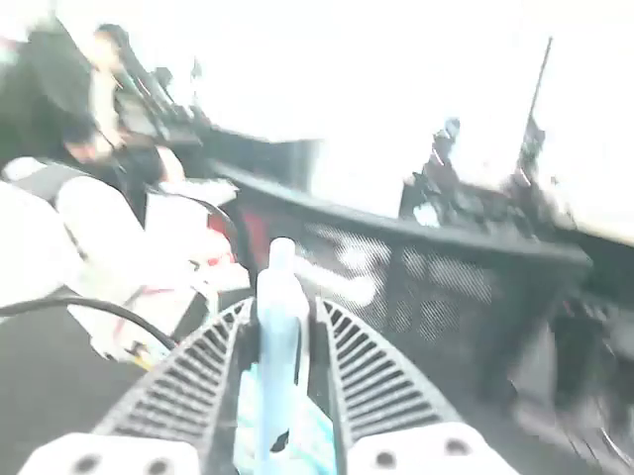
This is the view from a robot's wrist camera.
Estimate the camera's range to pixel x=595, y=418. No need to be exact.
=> 1.17 m
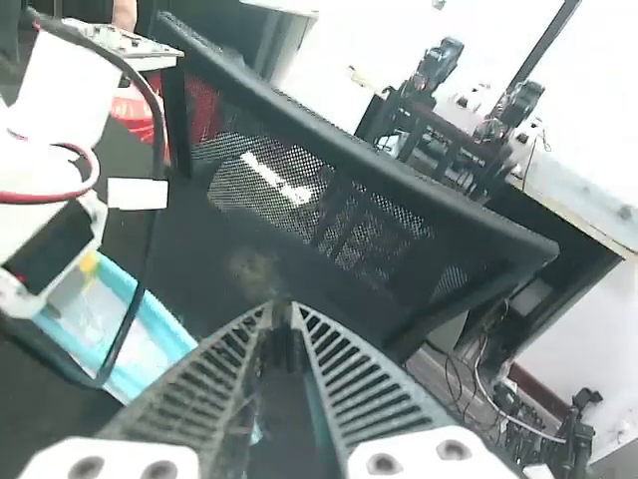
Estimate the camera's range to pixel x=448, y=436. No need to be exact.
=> 0.08 m
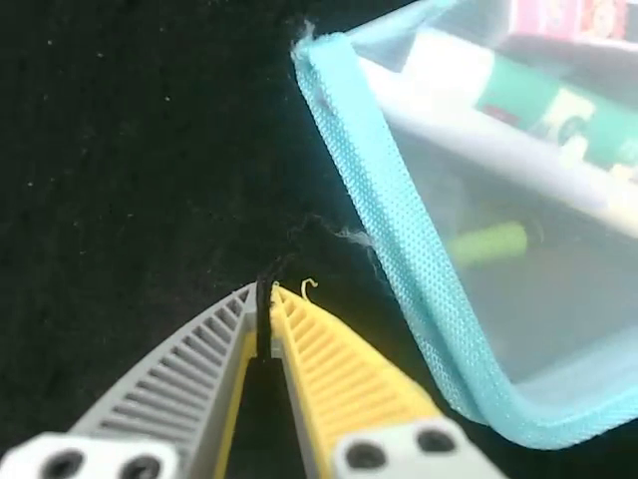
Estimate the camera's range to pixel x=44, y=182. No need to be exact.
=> 0.16 m
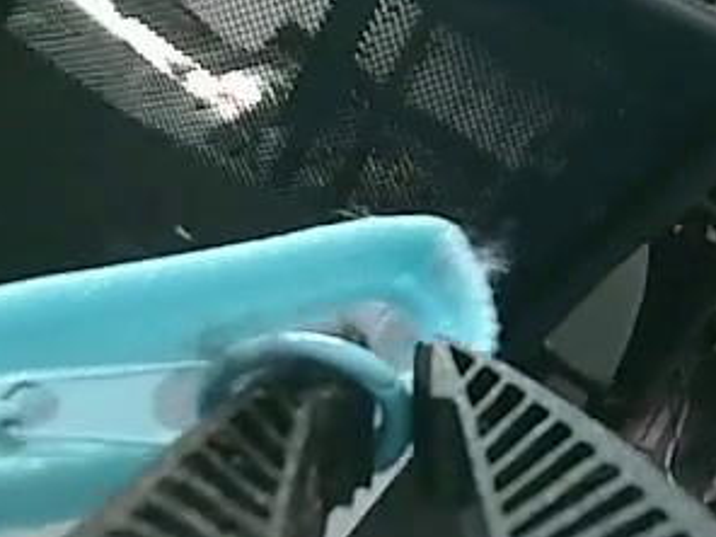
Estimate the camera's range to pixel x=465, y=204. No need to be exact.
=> 0.54 m
